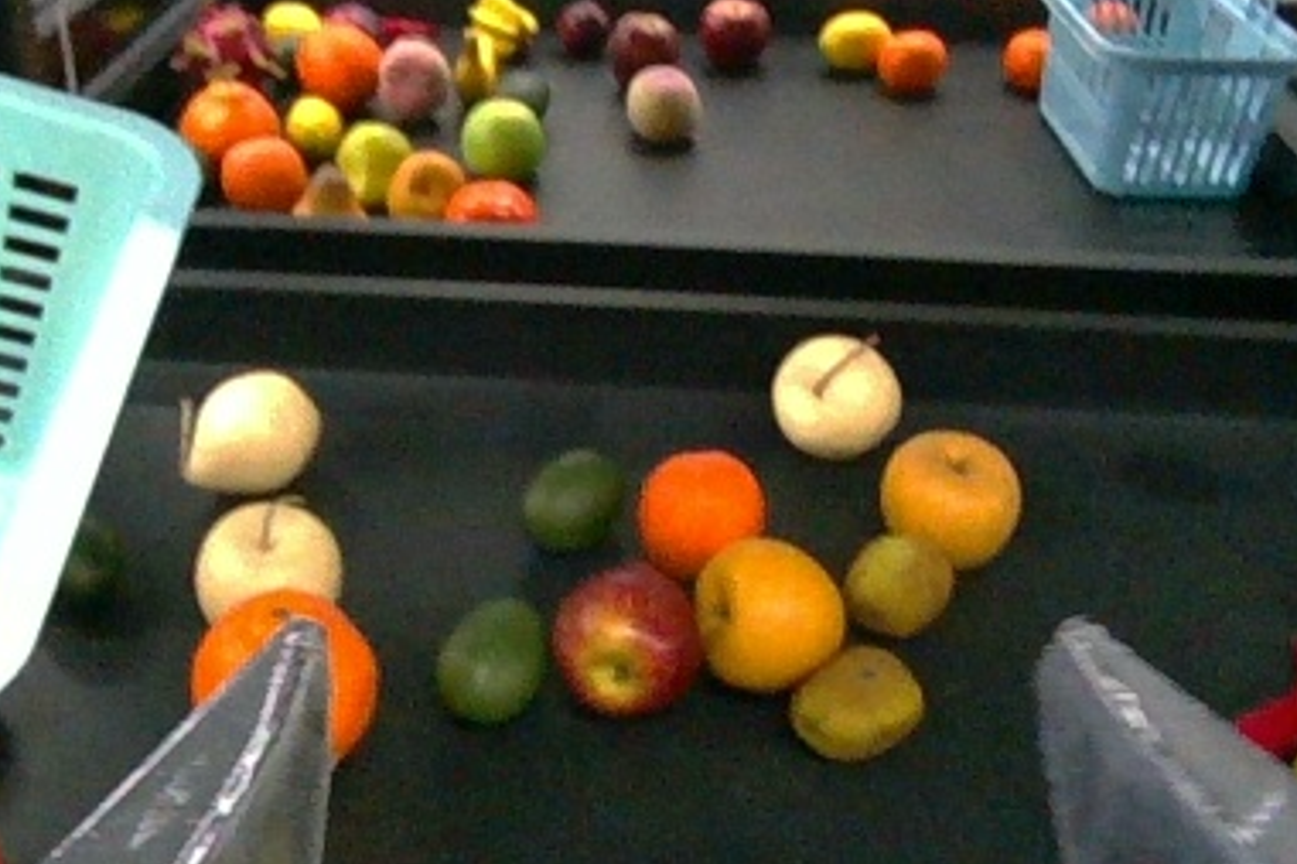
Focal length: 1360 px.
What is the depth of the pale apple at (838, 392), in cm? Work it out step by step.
Physical size ≈ 8.8 cm
Edges: (790, 442), (879, 352)
Size in pixels = √((879 - 790)² + (442 - 352)²) = 127 px
Distance from the camera = focal length × physical size / size in pixels = 1360 × 8.8 / 127 = 94.2 cm
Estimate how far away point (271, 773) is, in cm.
8.6
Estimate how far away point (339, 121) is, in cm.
152.9
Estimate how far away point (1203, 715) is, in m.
0.082
